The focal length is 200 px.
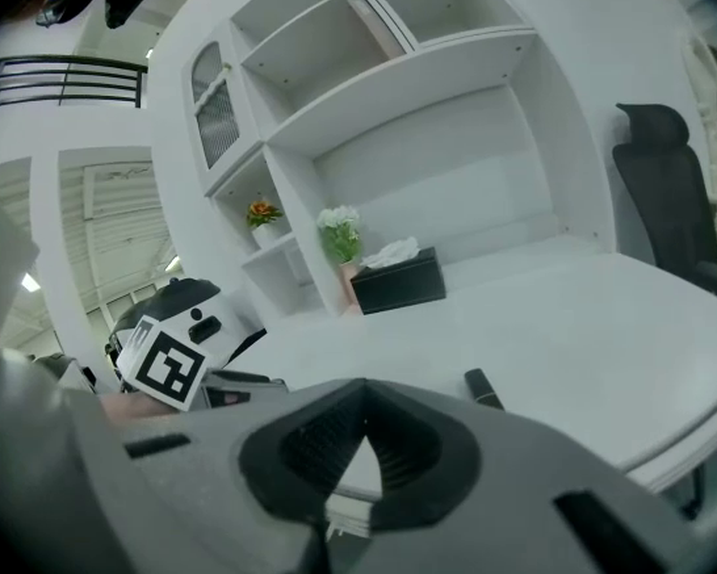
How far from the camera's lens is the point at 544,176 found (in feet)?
1.323

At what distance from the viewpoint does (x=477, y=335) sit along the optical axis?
0.248 meters

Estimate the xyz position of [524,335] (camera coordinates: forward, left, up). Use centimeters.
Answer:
(20.3, -21.2, -6.4)

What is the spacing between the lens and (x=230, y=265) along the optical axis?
96.9 centimetres

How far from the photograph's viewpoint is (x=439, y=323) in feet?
1.046

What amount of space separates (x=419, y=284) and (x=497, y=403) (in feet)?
0.973

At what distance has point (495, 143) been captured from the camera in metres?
0.428

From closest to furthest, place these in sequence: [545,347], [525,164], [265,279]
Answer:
[545,347] → [525,164] → [265,279]

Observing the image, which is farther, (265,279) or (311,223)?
(265,279)

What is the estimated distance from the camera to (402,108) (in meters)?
0.446

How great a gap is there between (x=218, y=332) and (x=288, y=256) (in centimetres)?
47.1

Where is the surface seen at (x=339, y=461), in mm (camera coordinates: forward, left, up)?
(80, 10, -86)

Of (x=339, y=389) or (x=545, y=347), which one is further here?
(x=545, y=347)

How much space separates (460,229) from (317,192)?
46.5cm

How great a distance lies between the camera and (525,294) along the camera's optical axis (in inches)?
10.84

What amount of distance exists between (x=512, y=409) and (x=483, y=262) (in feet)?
1.493

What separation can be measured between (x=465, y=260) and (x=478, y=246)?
62mm

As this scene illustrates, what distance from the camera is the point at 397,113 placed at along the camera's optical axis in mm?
471

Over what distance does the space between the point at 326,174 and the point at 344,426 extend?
0.724m

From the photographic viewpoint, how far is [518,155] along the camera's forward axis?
0.415m

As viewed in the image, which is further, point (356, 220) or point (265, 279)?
point (265, 279)

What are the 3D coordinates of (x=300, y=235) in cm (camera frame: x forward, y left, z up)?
(48.0, 14.7, 12.8)

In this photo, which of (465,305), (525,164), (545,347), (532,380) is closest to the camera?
(532,380)
